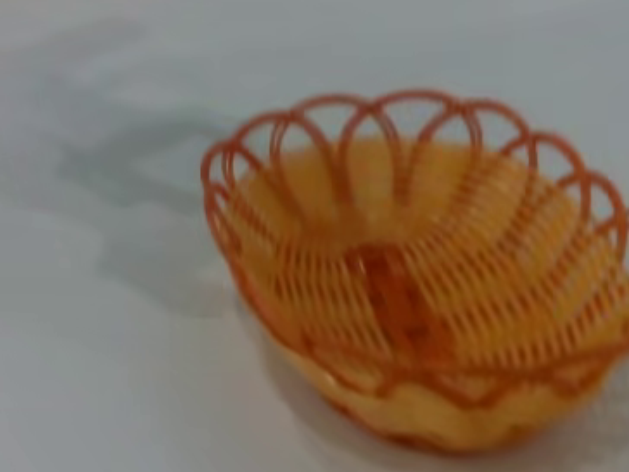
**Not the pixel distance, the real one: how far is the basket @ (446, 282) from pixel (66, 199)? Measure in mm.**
165mm

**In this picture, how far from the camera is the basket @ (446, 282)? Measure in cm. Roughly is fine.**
36cm

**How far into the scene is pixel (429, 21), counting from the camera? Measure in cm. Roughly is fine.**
63cm

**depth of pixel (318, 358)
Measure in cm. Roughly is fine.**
27cm

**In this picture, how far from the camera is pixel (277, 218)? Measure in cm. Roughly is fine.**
38cm

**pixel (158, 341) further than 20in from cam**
no

